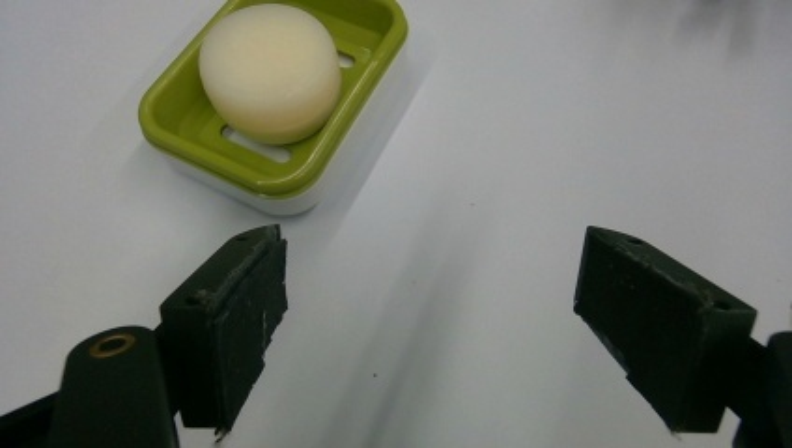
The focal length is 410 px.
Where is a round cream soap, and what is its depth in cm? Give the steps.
Pixel: (269, 73)
Endpoints: (211, 103), (333, 43)
Apparent size = √((333 - 211)² + (103 - 43)²) = 136 px
Actual size ≈ 6.4 cm
Distance from the camera = focal length × actual size / apparent size = 410 × 6.4 / 136 = 19.3 cm
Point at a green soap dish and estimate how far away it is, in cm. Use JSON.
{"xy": [178, 116], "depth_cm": 20.1}
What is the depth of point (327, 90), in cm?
19.0
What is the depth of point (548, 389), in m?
0.182
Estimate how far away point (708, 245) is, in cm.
21.0
